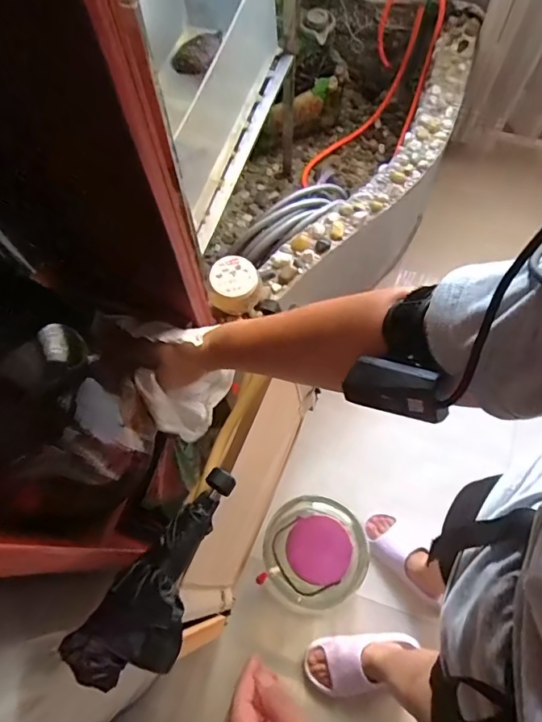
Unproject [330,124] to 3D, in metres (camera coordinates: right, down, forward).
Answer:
(0.215, -0.860, 1.663)

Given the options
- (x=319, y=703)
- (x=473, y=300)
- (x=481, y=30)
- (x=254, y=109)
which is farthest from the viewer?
(x=481, y=30)

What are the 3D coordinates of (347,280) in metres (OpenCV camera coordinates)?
(0.249, -0.263, 1.498)

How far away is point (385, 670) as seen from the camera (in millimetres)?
939

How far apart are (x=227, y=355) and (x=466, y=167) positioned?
58.61 inches

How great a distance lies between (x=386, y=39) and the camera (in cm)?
159.2

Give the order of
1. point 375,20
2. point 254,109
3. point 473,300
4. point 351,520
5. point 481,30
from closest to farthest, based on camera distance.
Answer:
1. point 473,300
2. point 351,520
3. point 254,109
4. point 481,30
5. point 375,20

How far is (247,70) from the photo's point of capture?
129.5 centimetres

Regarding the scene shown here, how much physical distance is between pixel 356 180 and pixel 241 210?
417 mm

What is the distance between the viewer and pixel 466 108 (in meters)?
1.61

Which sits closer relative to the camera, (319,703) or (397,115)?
(319,703)

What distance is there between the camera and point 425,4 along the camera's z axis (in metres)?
1.48

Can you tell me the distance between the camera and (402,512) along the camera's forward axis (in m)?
1.17

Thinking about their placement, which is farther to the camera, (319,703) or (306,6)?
(306,6)

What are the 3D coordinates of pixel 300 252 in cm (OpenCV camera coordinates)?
(7.0, -25.9, 109.5)

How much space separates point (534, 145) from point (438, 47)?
0.59m

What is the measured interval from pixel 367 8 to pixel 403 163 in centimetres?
75.7

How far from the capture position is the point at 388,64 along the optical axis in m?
1.63

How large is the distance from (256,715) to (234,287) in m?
0.72

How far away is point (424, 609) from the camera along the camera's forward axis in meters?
1.12

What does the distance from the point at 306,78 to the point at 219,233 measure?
573 millimetres

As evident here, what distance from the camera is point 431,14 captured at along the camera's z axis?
1501mm

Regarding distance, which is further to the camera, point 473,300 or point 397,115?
point 397,115
